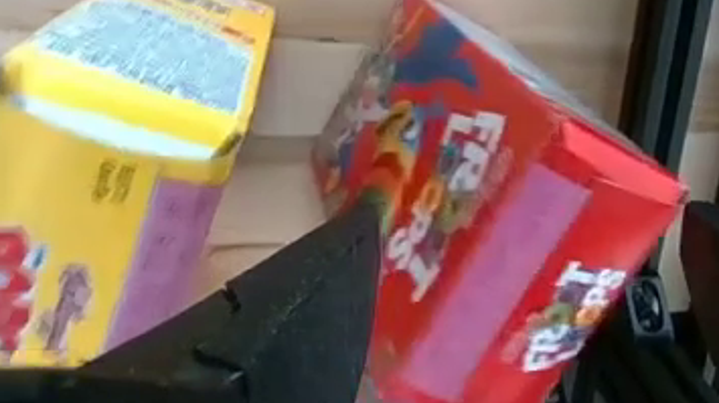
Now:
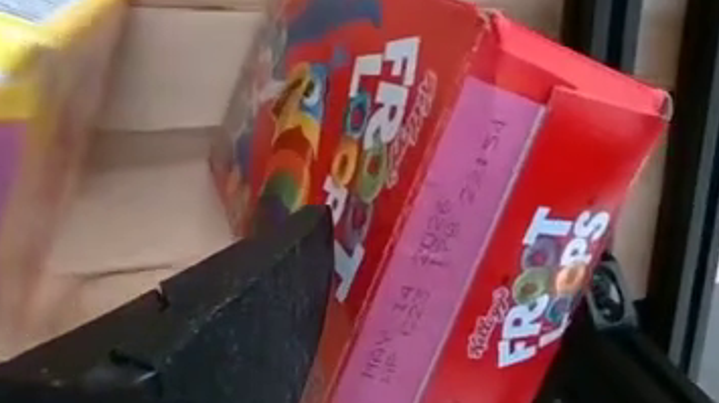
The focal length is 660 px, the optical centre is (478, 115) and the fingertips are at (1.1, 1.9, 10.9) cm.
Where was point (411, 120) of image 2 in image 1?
[489, 180]
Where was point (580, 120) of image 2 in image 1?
[611, 204]
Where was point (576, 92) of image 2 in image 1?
[612, 183]
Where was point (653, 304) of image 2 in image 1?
[689, 319]
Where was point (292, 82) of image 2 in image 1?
[395, 113]
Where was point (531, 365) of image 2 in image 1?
[548, 373]
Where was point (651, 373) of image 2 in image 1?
[676, 378]
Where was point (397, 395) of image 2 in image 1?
[450, 380]
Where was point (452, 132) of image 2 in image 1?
[518, 198]
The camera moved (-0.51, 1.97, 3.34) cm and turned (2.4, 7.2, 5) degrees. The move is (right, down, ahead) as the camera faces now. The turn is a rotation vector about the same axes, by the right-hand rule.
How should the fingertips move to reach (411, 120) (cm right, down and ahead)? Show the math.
In image 1: (489, 180)
Lens distortion: small
Corrected for the turn = (489, 180) rotated by (-2.4, -7.2, -5) degrees = (413, 211)
Shift in y = 211 - 120 = 91 px
Pixels from centre = 211 - 115 = 96 px
Depth = (focal length * move down - pixels from centre * move ahead) / shift = (660 * 1.97 - 96 * 3.34) / 91 = (1300.2 - 320.64) / 91 = 979.56 / 91 = 10.8 cm
Right of the camera = (x - centre x) * depth / focal length = (411 - 478) * 10.8 / 660 = -1.1 cm
Down from the camera = (y - centre y) * depth / focal length = (120 - 115) * 10.8 / 660 = 0.1 cm
Offset = (right, down, depth) - fingertips = (-1.1, 0.1, 10.8) - (1.1, 1.9, 10.9) = (-2.2, -1.8, -0.1) cm
Between the fingers? maybe
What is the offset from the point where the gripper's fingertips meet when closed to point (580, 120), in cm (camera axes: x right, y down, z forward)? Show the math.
In image 1: (611, 204)
Lens distortion: small
Corrected for the turn = (611, 204) rotated by (-2.4, -7.2, -5) degrees = (535, 222)
Shift in y = 222 - 120 = 102 px
Pixels from centre = 222 - 115 = 107 px
Depth = (focal length * move down - pixels from centre * move ahead) / shift = (660 * 1.97 - 107 * 3.34) / 102 = (1300.2 - 357.38) / 102 = 942.82 / 102 = 9.2 cm
Right of the camera = (x - centre x) * depth / focal length = (580 - 478) * 9.2 / 660 = 1.4 cm
Down from the camera = (y - centre y) * depth / focal length = (120 - 115) * 9.2 / 660 = 0.1 cm
Offset = (right, down, depth) - fingertips = (1.4, 0.1, 9.2) - (1.1, 1.9, 10.9) = (0.3, -1.8, -1.7) cm
Between the fingers? no
